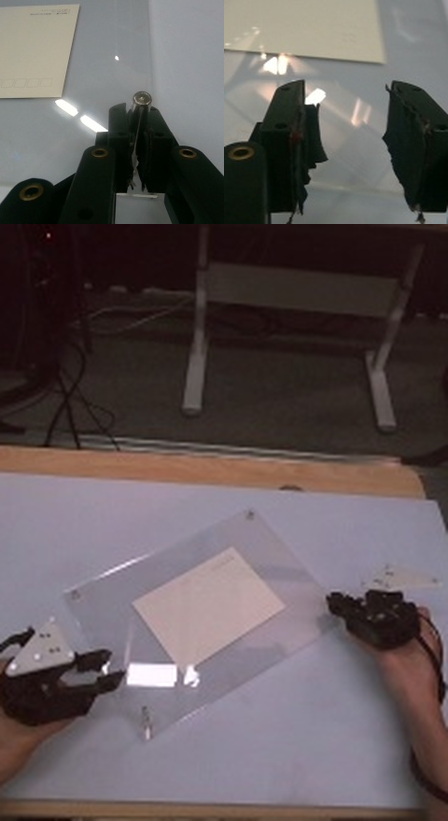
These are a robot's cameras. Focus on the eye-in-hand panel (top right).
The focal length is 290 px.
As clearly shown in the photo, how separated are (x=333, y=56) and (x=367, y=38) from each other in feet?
0.109

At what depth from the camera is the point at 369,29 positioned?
0.720ft

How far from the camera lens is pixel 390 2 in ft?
0.803

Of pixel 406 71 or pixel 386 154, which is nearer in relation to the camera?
pixel 386 154

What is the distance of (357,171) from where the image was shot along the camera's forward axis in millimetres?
151

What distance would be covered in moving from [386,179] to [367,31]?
4.50 inches

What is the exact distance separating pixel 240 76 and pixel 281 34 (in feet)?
0.154

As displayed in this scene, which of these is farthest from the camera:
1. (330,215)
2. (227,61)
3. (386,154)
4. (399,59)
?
(399,59)

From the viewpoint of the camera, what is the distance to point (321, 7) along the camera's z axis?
227 mm

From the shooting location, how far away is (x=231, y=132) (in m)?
0.152

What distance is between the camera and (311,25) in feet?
0.697

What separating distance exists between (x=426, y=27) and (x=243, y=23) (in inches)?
5.50

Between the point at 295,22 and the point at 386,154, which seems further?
the point at 295,22

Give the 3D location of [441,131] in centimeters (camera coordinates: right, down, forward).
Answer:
(2.6, 0.5, 7.5)

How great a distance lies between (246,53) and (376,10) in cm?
11.2

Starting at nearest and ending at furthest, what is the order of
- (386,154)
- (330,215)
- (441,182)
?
(441,182), (330,215), (386,154)

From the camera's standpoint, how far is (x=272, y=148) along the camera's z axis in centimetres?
7.4

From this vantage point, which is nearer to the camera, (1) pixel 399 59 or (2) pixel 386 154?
(2) pixel 386 154

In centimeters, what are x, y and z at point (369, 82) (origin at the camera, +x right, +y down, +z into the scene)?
(2.1, -1.9, 18.8)

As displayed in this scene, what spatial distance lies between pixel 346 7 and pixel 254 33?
0.079 m

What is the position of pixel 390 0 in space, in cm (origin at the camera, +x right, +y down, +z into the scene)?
(4.6, -9.4, 24.7)

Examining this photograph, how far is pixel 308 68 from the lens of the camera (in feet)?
0.612

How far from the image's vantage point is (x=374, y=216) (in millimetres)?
139
